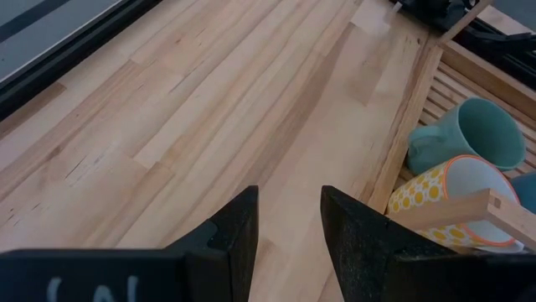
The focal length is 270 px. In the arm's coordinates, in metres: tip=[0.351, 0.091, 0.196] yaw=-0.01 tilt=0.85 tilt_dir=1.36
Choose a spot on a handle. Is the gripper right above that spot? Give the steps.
Handle: at (425, 133)
Going straight down, the gripper lands at: (237, 259)
Offset right in the picture ≈ 0.196 m
Offset up in the picture ≈ 0.128 m
Picture right, in the arm's axes = (cos(yaw), sin(yaw)) = (cos(-0.01), sin(-0.01)) = (1.000, -0.010)
Picture up, in the arm's axes = (-sin(yaw), cos(yaw)) = (0.010, 1.000)
Move = offset right × picture right + offset up × picture up = 0.196 × (1.000, -0.010) + 0.128 × (0.010, 1.000) = (0.197, 0.126) m
Target = tip + move = (0.351, 0.091) + (0.197, 0.126) = (0.548, 0.217) m
Distance to move = √(0.197² + 0.126²) = 0.234 m
Lined up (within 0.02 m)? 0.234 ≥ 0.02, so no
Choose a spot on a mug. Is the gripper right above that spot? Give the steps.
Mug: at (475, 130)
Going straight down, the gripper lands at: (237, 259)
Offset right in the picture ≈ 0.286 m
Offset up in the picture ≈ 0.151 m
Picture right, in the arm's axes = (cos(yaw), sin(yaw)) = (cos(-0.01), sin(-0.01)) = (1.000, -0.010)
Picture up, in the arm's axes = (-sin(yaw), cos(yaw)) = (0.010, 1.000)
Move = offset right × picture right + offset up × picture up = 0.286 × (1.000, -0.010) + 0.151 × (0.010, 1.000) = (0.288, 0.148) m
Target = tip + move = (0.351, 0.091) + (0.288, 0.148) = (0.639, 0.239) m
Distance to move = √(0.288² + 0.148²) = 0.324 m
Lined up (within 0.02 m)? 0.324 ≥ 0.02, so no
